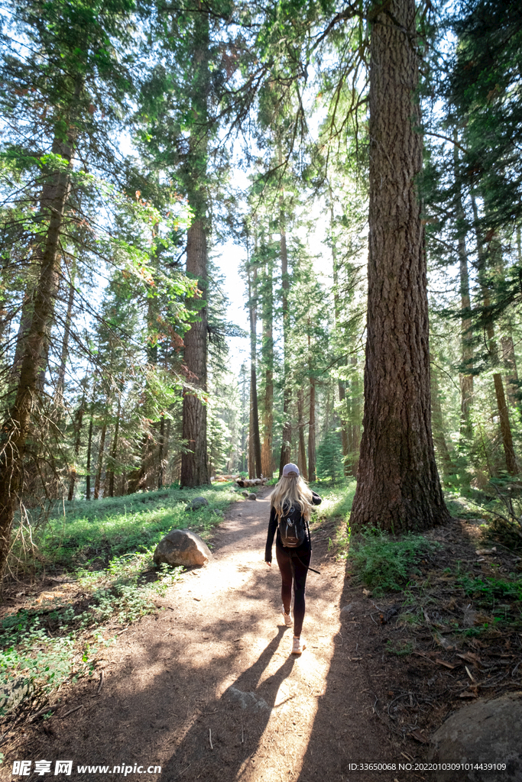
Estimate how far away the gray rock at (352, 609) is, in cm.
438.3
